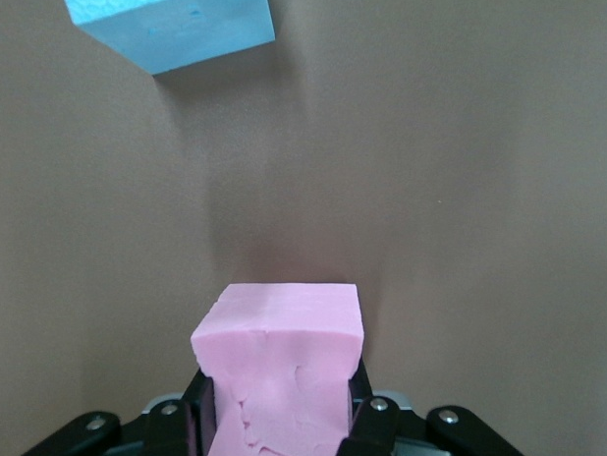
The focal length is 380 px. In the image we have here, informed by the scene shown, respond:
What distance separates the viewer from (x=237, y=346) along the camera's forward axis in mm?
128

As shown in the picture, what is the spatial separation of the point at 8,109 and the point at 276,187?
129mm

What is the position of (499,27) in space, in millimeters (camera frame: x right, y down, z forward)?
(89, -91, 170)

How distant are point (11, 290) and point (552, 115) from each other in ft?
0.907

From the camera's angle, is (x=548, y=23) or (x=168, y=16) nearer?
(x=168, y=16)

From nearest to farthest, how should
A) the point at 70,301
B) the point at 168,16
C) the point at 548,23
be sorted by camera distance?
1. the point at 168,16
2. the point at 548,23
3. the point at 70,301

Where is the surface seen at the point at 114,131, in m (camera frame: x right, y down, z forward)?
(-0.088, -0.045, 0.178)

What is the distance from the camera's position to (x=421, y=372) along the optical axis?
195mm

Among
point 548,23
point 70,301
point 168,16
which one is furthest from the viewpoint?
point 70,301

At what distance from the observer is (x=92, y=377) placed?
197mm

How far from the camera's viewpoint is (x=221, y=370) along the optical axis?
0.424 ft

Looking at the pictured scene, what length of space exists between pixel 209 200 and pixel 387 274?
9.4 cm

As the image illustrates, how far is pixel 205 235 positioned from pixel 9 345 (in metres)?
0.118

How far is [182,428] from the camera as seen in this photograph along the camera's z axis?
0.101m

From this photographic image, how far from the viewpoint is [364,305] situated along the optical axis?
0.622 ft

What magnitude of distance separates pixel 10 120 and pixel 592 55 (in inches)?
10.65

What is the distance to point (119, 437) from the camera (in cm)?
10.7

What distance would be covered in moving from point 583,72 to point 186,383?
0.246 metres

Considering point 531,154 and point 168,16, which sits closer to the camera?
point 168,16

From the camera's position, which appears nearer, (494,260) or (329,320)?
(329,320)

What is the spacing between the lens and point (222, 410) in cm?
13.1

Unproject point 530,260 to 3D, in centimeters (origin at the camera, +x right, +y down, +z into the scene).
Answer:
(11.3, 1.6, 18.5)

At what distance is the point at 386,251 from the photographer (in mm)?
185
